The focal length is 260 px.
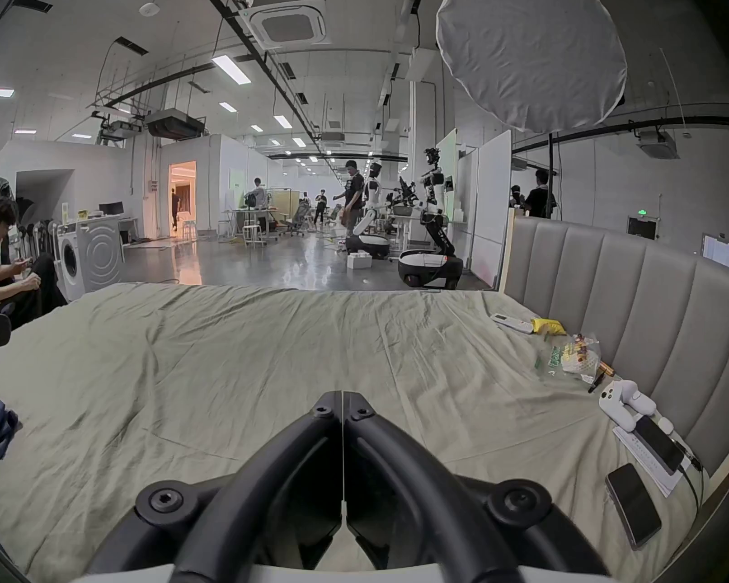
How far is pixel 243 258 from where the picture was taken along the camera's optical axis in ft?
13.302

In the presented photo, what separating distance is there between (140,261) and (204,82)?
16.145 feet

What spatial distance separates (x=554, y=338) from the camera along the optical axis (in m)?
0.642

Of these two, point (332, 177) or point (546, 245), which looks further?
point (332, 177)

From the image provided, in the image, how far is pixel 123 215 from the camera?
15.609 feet

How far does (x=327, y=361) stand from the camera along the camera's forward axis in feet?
1.795

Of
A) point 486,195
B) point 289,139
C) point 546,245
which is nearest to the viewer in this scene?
point 546,245

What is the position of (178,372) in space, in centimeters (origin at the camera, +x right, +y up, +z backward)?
(-38.6, -17.4, -42.7)

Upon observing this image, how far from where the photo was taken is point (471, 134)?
18.657 feet

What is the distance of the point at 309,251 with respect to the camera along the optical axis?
4666 millimetres

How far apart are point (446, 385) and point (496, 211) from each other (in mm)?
2704

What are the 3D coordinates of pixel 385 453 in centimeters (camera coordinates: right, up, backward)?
(0.7, -4.9, -6.8)

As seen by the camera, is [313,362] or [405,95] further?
[405,95]

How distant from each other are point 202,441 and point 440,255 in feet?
8.989

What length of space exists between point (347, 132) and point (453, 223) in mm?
5103

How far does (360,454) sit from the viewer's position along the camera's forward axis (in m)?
0.076

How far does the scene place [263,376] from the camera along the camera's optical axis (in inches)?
18.52

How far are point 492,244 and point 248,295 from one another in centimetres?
269.5

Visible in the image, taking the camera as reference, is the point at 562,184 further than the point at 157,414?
Yes

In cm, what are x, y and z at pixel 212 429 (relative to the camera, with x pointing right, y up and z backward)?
(-23.4, -22.0, -31.8)

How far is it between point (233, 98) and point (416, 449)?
8208 mm

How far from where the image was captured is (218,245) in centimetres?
506.2

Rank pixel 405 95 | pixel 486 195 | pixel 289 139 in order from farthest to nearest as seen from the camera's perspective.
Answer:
pixel 289 139 → pixel 405 95 → pixel 486 195
